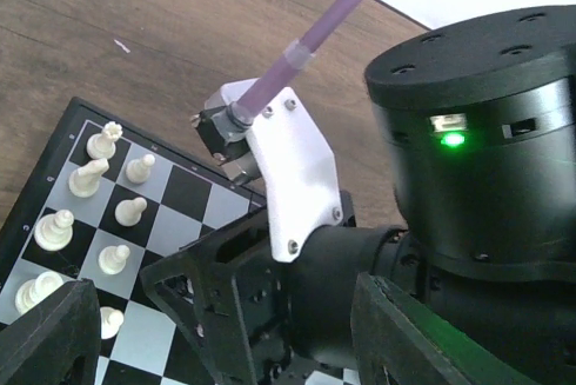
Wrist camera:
Query: Q: in the gripper frame, how should the end effector translate to align with the board near (151, 374), in metres? Reply in plain English.
Result: That's 0.041 m left and 0.149 m down.
Query: If the hand keeps moving straight where it points, how far until the fingertips are level with the board near (151, 374), in metres? Reply in plain English.
Result: Around 0.100 m forward.
